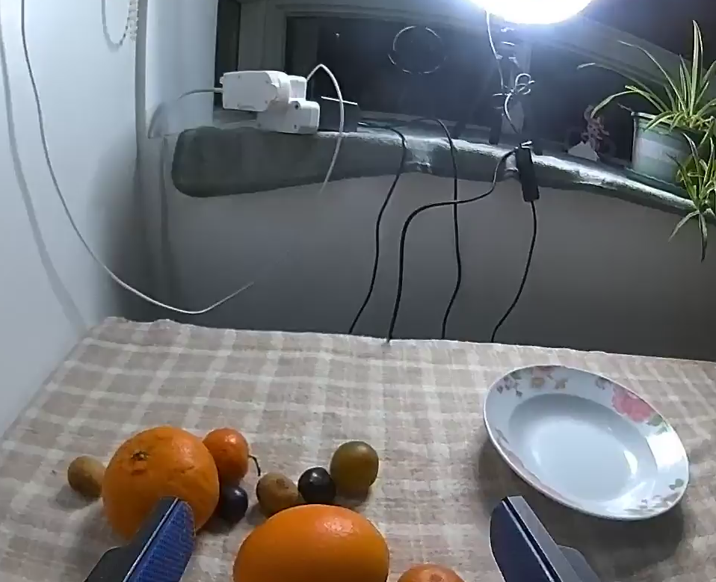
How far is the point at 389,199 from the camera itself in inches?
22.25

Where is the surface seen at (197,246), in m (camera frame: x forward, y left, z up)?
(0.598, 0.215, 0.065)

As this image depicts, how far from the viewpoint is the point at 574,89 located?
1163mm

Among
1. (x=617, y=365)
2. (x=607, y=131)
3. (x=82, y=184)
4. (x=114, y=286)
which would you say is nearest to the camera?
(x=82, y=184)

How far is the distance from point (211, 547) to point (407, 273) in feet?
1.455

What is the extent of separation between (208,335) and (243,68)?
3.169 ft

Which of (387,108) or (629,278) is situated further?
(387,108)

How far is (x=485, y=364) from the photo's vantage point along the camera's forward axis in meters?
0.448

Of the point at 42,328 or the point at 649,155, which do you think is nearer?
the point at 42,328

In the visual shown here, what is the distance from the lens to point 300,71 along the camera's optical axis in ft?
4.077

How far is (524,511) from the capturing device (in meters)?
0.095

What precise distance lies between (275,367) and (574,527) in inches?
11.33

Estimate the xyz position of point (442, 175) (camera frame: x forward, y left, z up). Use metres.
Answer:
(0.553, -0.104, 0.145)

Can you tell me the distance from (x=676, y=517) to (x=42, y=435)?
0.513 metres

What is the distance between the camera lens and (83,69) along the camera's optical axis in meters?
0.383

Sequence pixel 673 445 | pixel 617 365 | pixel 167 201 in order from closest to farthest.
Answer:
pixel 673 445
pixel 617 365
pixel 167 201

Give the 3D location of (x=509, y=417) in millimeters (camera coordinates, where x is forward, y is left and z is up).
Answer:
(339, -120, -96)

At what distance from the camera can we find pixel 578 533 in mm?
251

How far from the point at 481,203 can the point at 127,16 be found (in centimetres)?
51.0

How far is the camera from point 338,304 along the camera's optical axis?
0.625 meters

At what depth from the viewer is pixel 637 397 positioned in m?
0.355

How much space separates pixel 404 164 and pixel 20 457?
0.500 metres

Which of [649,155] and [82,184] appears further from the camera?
[649,155]
